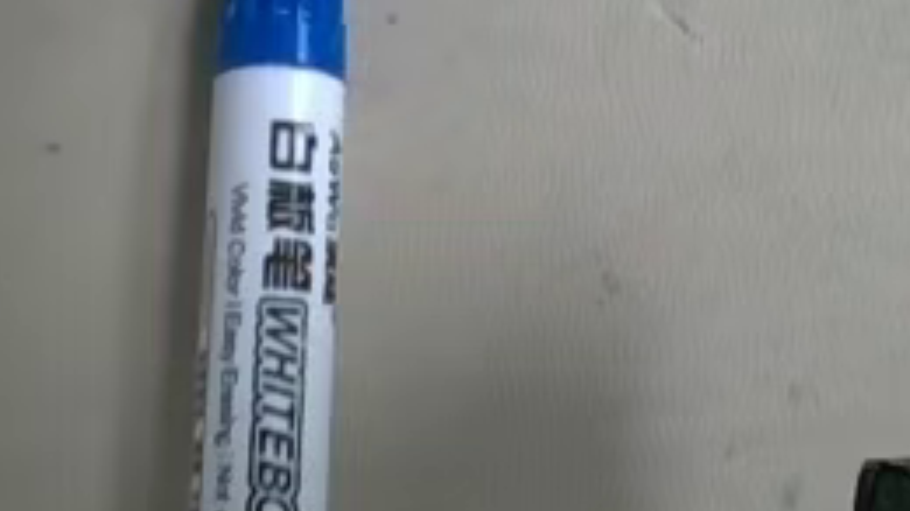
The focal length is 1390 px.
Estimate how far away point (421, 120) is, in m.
0.14
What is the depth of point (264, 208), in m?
0.13
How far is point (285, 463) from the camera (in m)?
0.13
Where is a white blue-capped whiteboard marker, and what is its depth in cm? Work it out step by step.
Location: (267, 411)
Endpoints: (206, 414), (331, 421)
Apparent span = √((331 − 206)² + (421 − 414)²) = 125 px
Actual span ≈ 1.2 cm
Distance from the camera = focal length × actual span ÷ apparent span = 1390 × 1.2 ÷ 125 = 13.3 cm
